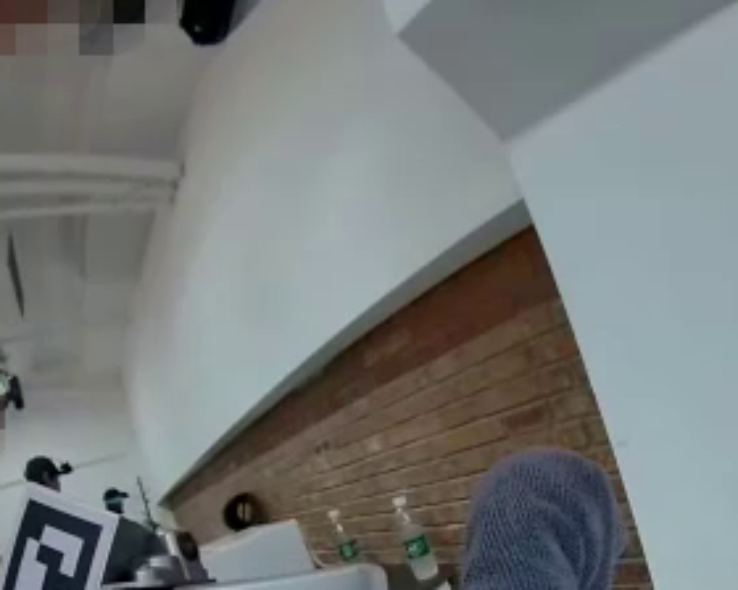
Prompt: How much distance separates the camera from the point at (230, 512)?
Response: That's 1.733 meters.

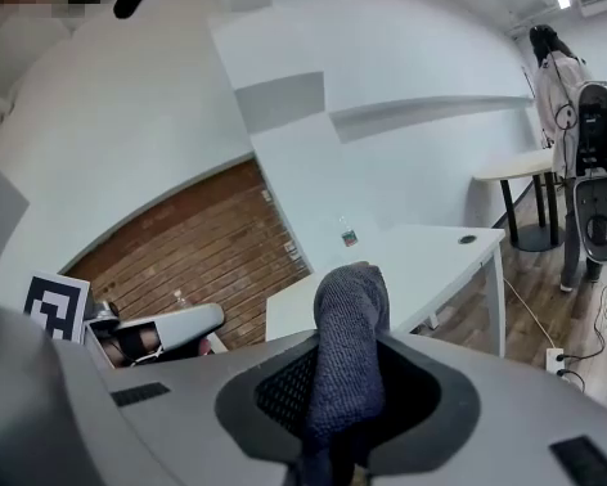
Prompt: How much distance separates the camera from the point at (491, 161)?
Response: That's 1.344 meters.

